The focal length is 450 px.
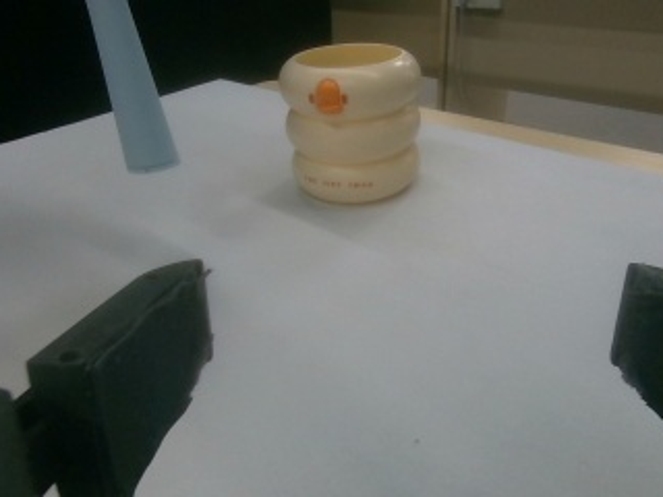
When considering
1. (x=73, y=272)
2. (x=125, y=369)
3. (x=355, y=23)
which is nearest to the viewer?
(x=125, y=369)

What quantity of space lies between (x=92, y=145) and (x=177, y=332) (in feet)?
1.583

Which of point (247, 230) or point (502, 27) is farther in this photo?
point (502, 27)

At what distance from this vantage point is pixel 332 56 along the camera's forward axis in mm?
353

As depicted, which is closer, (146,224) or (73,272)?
(73,272)

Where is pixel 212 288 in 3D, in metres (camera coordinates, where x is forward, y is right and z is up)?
(0.277, -0.071, -0.024)

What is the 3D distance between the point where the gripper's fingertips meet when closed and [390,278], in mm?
159

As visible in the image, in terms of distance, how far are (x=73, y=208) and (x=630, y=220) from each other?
1.385 ft

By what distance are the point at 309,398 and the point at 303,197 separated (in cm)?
18.8

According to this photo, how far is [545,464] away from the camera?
0.167 m

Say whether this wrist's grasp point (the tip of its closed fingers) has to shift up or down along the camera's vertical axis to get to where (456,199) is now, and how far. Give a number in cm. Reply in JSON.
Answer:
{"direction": "up", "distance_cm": 4.3}

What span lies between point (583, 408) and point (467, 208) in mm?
174

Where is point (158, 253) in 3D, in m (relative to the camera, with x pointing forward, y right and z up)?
(0.314, -0.116, -0.004)

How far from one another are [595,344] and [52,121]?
2.497 feet

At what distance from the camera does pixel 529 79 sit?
1.575 m

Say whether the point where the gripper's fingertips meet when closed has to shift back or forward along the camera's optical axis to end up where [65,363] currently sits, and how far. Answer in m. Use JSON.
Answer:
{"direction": "back", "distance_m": 0.052}

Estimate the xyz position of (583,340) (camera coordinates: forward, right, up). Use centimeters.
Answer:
(21.3, 12.5, -4.6)

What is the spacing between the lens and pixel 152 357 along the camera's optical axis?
0.234 ft

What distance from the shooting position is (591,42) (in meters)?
1.389

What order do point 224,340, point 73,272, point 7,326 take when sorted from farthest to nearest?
point 73,272, point 7,326, point 224,340

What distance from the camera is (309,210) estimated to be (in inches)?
13.48

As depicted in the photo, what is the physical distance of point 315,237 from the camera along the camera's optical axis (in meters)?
0.312

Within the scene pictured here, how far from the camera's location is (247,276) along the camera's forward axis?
283 millimetres

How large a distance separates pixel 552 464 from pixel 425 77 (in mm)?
1773

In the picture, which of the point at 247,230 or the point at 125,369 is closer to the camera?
the point at 125,369

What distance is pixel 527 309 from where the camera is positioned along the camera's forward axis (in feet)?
0.771

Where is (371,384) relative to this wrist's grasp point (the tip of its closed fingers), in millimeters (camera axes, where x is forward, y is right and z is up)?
(96, 1, -57)
